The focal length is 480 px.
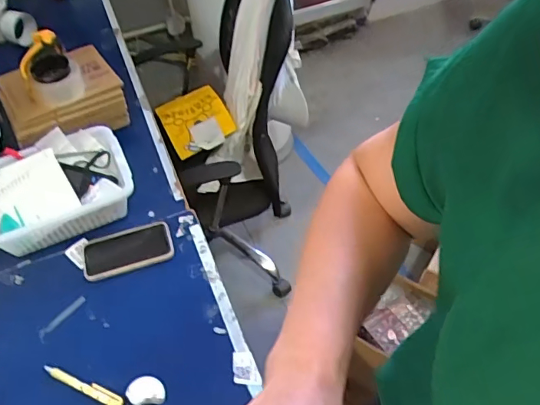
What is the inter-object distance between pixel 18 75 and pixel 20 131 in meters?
0.135

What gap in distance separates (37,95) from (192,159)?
46.9cm

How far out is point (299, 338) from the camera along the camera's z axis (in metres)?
0.305

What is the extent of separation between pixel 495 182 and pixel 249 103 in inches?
41.55

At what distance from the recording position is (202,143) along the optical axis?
1366mm

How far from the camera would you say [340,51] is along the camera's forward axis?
2727mm

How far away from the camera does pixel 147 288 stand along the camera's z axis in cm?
80.3

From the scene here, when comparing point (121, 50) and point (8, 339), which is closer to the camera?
point (8, 339)

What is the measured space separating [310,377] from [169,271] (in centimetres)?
58.1

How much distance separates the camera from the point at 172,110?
1423mm

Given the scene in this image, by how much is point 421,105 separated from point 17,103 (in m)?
1.013

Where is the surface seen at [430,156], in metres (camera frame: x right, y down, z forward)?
(0.107, -0.030, 0.325)

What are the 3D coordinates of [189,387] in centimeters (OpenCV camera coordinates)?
(-11.5, 26.6, 69.3)

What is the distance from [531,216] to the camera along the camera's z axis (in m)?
0.230

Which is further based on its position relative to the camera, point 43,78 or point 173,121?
point 173,121

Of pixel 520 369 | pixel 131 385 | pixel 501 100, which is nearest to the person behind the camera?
pixel 520 369

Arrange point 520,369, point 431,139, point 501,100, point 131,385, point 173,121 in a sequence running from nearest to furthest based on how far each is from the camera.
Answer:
1. point 520,369
2. point 501,100
3. point 431,139
4. point 131,385
5. point 173,121

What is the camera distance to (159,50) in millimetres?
2251

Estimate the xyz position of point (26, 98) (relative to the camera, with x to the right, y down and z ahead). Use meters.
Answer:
(-0.540, -0.230, 1.059)

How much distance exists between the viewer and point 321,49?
8.691ft

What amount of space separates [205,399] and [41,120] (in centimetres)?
67.5

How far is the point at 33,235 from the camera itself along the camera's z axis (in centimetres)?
82.2

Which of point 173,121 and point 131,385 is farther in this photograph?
point 173,121
